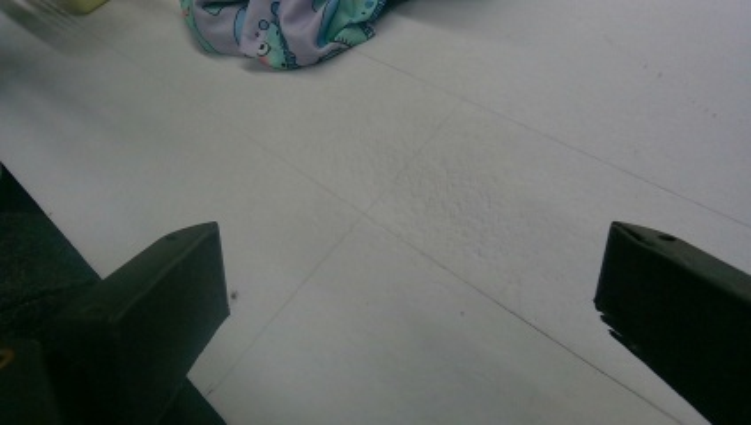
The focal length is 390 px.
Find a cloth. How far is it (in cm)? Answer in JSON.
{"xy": [284, 30], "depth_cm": 23.7}
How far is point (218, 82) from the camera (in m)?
0.260
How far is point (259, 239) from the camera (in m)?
0.199
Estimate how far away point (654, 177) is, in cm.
18.5
